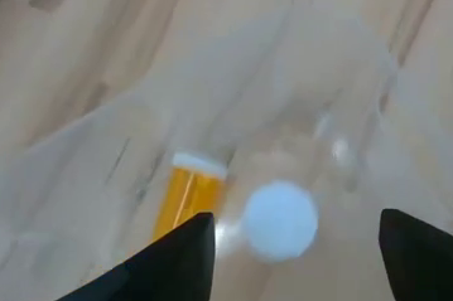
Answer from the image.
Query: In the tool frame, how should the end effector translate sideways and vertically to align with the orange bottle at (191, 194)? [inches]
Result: 1.6in to the left, 1.0in down
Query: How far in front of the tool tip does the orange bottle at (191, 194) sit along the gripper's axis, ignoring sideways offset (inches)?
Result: Approximately 2.9in
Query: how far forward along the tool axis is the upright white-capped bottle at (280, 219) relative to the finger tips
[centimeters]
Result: Approximately 3.1cm
